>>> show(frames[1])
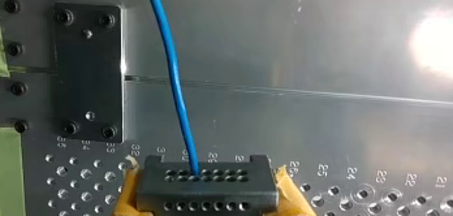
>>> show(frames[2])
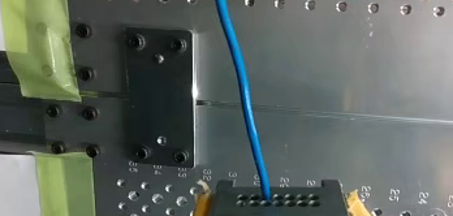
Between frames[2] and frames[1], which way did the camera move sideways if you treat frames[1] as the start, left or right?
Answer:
Left.
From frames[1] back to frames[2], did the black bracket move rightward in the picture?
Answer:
Yes.
